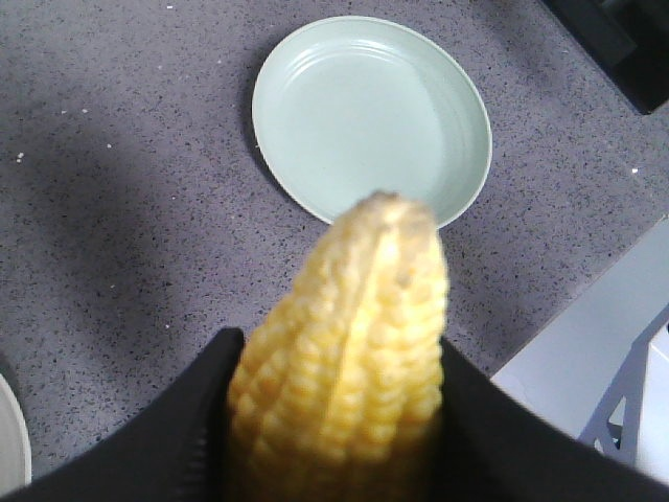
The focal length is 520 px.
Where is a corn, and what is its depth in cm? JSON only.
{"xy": [336, 396], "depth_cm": 8.2}
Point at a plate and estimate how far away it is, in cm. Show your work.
Position in the image: (363, 107)
Edge pixels: (252, 116), (490, 124)
Apparent size = √((490 − 252)² + (124 − 116)²) = 238 px
Actual size ≈ 19.7 cm
Depth = focal length × actual size / apparent size = 520 × 19.7 / 238 = 43.0 cm
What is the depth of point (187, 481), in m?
0.063
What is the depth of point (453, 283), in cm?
40.9
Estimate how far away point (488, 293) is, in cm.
41.4
